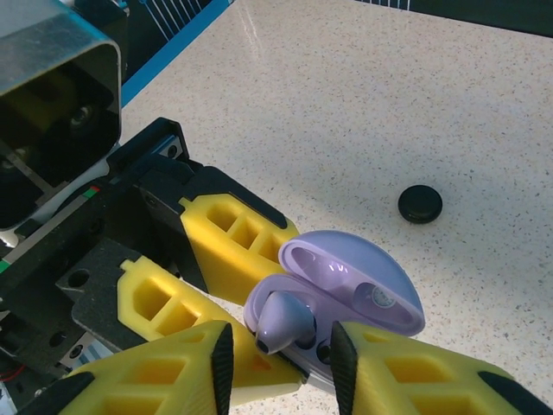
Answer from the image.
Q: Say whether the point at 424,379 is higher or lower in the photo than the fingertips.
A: The point at 424,379 is lower in the photo.
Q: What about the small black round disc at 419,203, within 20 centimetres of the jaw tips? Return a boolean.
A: false
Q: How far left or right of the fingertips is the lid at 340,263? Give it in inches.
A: 0.7 inches to the right.
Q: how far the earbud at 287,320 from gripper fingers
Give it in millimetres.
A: The fingertips are 5 millimetres from the earbud at 287,320.
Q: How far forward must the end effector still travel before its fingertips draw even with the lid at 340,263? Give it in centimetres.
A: 1.8 centimetres along the approach axis.
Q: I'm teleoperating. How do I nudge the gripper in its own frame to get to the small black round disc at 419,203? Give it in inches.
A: Measured from the fingertips in the tool frame, the small black round disc at 419,203 lies 6.4 inches to the right, 3.7 inches down and 11.4 inches forward.
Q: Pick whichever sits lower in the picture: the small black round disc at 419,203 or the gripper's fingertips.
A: The gripper's fingertips are lower in the picture.
